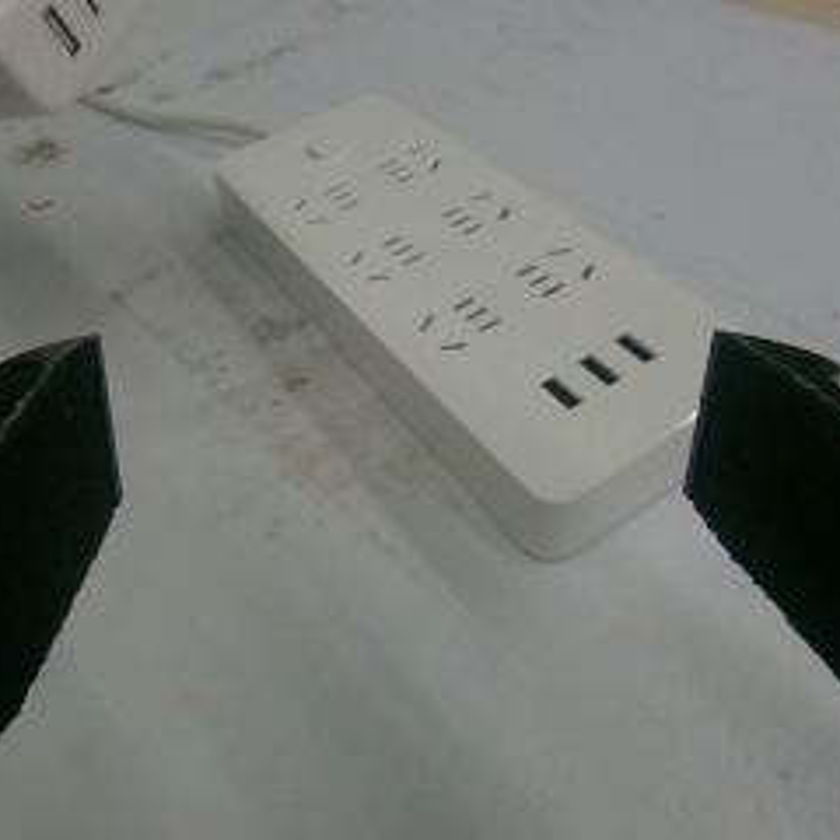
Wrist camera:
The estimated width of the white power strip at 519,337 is 90mm.
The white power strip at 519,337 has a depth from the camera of 230mm.
